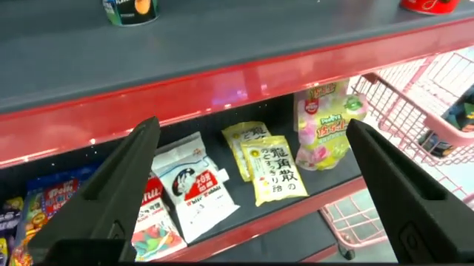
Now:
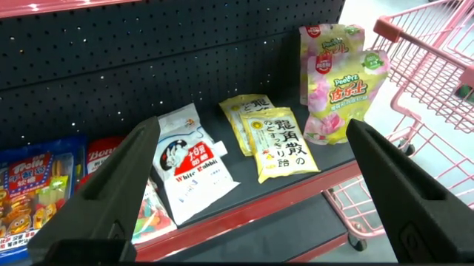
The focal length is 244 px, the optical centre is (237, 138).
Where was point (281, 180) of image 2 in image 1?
[275, 203]
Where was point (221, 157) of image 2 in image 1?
[224, 183]
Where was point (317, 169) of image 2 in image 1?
[306, 194]
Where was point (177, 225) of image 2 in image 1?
[187, 243]
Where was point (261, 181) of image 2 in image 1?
[257, 204]
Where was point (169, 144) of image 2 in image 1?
[180, 172]
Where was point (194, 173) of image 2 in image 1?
[201, 198]
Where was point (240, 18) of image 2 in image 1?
hidden
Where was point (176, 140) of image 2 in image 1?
[185, 168]
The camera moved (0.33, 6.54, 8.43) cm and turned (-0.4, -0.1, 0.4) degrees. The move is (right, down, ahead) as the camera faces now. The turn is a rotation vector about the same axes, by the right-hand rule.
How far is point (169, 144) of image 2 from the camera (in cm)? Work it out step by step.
In image 1: (180, 172)
Lens distortion: small
Corrected for the turn = (180, 172) rotated by (0.4, 0.1, -0.4) degrees = (181, 171)
Shift in y = 171 - 144 = 27 px
Pixels from centre = 171 - 138 = 33 px
Depth = (focal length * move down - pixels from centre * move ahead) / shift = (244 * 6.54 - 33 * 8.43) / 27 = (1595.76 - 278.19) / 27 = 1317.57 / 27 = 48.8 cm
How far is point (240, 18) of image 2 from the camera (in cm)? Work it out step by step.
In image 1: hidden, so can't triangulate
Depth: about 50.7 cm
